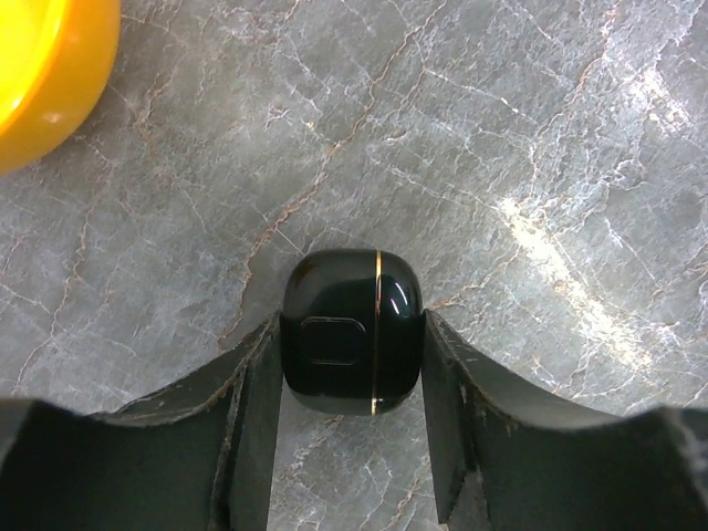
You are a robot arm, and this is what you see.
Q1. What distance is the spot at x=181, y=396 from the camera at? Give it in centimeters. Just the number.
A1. 7.8

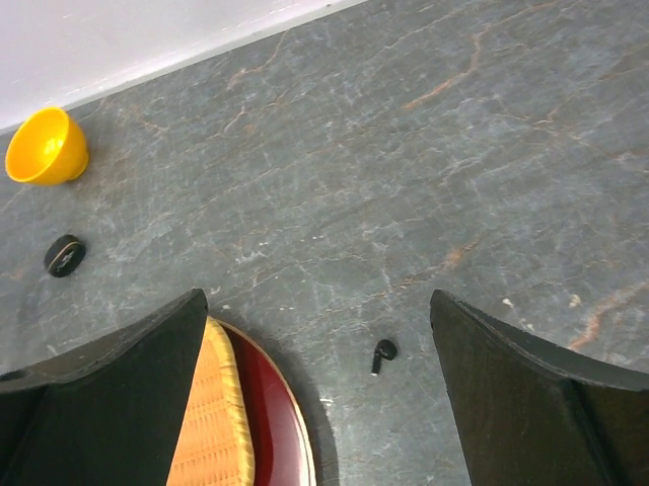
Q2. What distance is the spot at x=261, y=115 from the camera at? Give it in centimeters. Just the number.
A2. 47.6

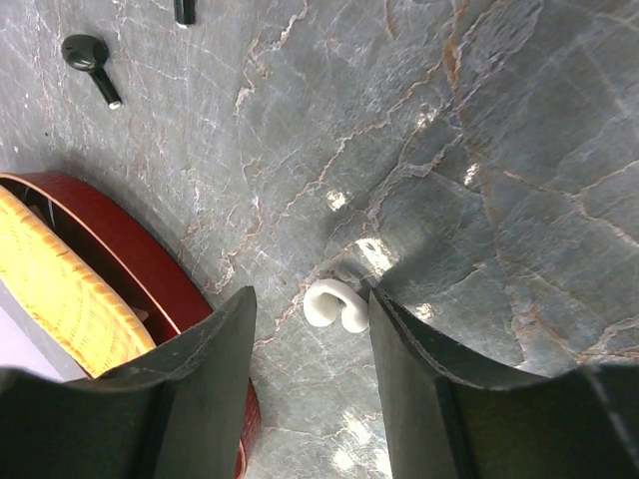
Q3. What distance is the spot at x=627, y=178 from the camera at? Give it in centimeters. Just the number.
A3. 8.8

